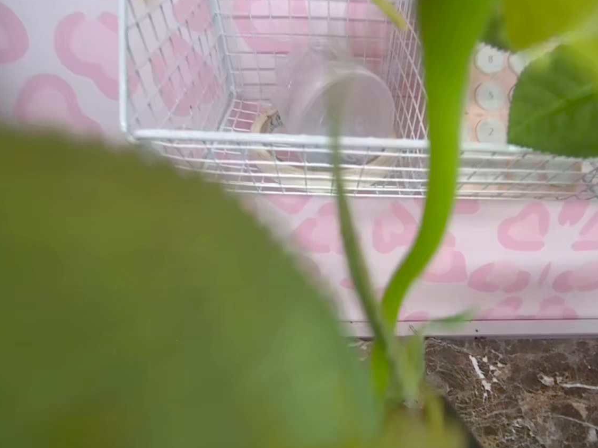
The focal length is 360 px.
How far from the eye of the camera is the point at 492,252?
1.217 feet

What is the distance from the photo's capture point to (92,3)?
280 mm

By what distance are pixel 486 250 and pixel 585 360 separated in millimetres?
174

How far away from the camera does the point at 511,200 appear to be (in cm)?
33.2

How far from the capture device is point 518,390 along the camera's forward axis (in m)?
0.362

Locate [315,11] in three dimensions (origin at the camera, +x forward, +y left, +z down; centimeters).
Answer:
(26.5, -1.3, -15.1)

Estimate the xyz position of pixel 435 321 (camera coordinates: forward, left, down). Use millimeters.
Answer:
(430, -172, 114)

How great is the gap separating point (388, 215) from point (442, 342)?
16.9 centimetres

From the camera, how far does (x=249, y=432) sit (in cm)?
8.3

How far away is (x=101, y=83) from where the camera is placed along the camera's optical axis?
12.42 inches

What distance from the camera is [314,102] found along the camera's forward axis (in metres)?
0.178

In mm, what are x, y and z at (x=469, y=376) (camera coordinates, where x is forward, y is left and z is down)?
(379, -191, 158)

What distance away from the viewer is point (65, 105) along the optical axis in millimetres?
330

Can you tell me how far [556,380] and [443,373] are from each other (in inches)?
4.87

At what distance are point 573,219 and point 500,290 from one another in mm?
110

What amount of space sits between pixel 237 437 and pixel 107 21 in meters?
0.308

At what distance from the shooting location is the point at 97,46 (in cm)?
29.8
